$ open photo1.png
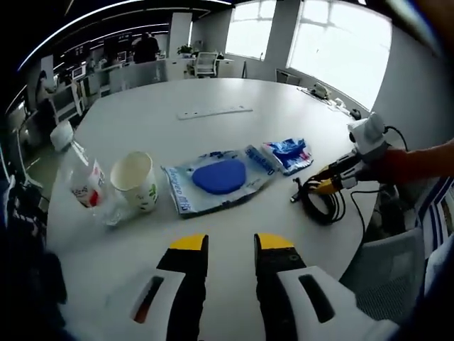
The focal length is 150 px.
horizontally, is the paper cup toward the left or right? Left
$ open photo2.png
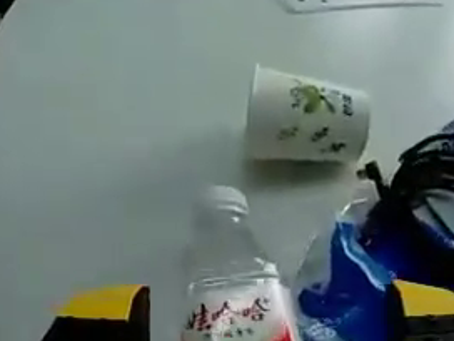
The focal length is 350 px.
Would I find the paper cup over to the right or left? Right
